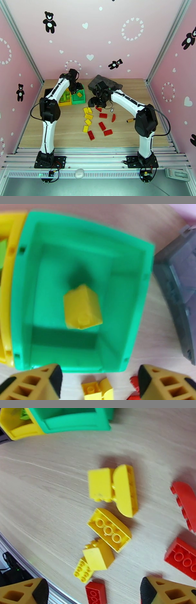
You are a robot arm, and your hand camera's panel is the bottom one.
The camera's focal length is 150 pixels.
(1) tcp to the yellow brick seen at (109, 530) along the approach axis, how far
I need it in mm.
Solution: approx. 120 mm
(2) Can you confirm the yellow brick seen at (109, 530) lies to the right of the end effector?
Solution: yes
